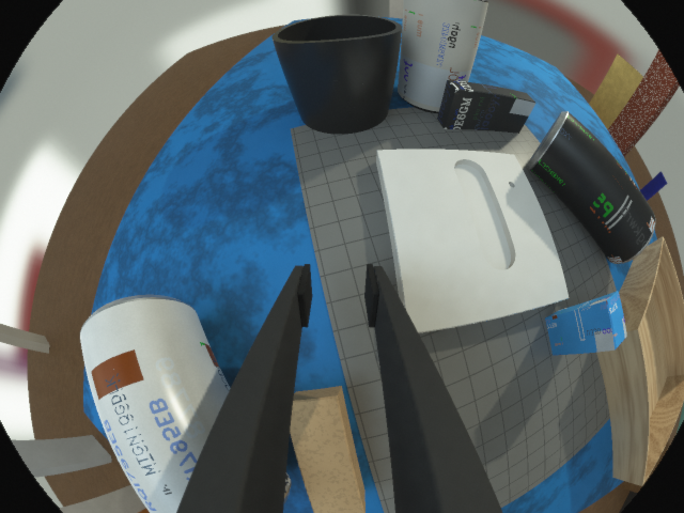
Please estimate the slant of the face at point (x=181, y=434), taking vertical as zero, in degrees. roughly 42 degrees
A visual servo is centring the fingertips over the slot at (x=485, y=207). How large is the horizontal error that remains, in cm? roughly 10.3 cm
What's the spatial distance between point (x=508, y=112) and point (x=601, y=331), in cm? roughly 18.8 cm
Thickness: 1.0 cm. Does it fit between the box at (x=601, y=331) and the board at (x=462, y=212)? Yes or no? no
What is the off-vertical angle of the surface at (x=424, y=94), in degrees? roughly 0 degrees
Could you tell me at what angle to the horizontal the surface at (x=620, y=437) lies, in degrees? roughly 90 degrees
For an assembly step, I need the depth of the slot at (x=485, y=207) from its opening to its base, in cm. roughly 0.5 cm
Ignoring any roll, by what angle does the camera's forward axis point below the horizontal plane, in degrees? roughly 69 degrees
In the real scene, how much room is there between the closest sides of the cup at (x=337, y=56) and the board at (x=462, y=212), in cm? roughly 3.6 cm
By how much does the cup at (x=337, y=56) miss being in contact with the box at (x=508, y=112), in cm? roughly 4.1 cm
